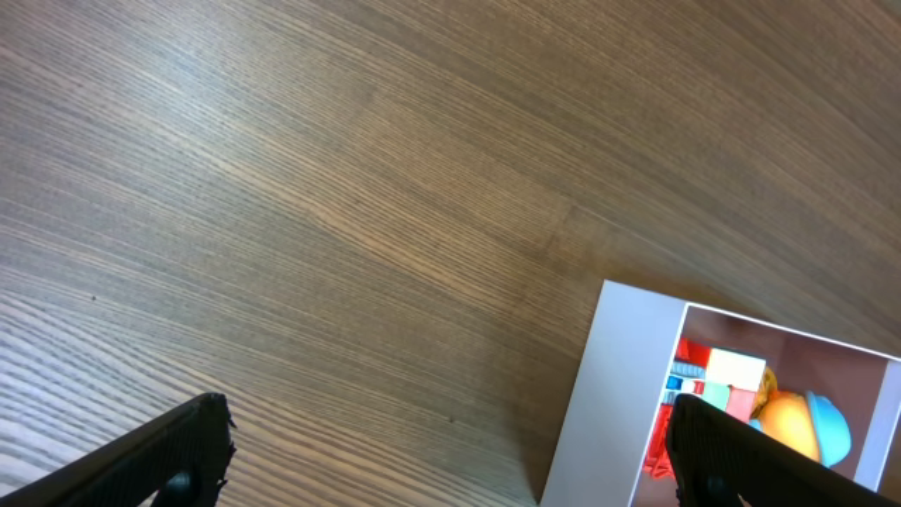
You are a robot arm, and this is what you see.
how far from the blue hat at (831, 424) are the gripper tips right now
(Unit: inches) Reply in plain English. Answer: Roughly 15.0 inches.
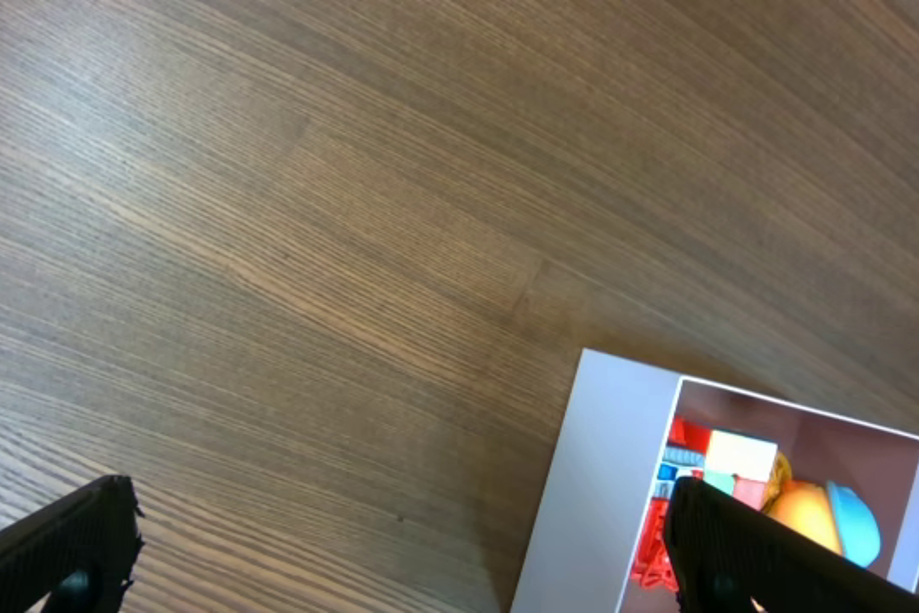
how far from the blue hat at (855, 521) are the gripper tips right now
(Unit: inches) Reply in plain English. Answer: Roughly 15.0 inches.
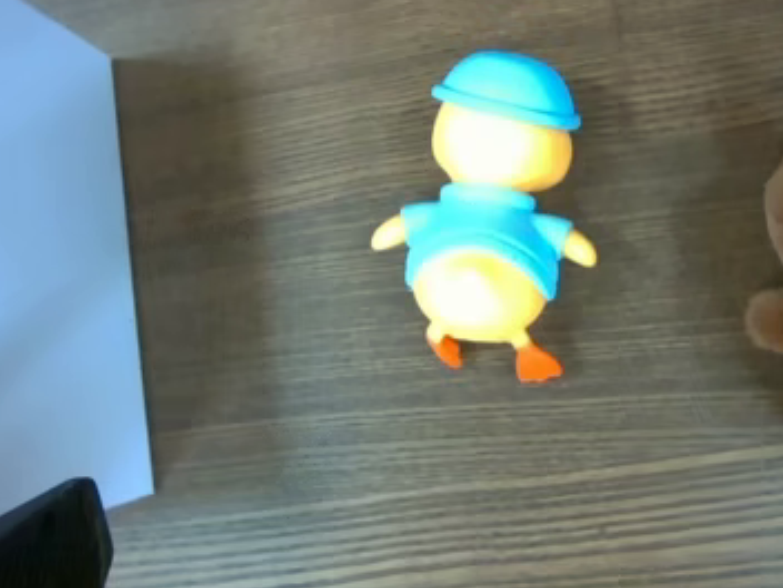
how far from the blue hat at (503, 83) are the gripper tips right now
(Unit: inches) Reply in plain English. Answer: Roughly 7.0 inches.
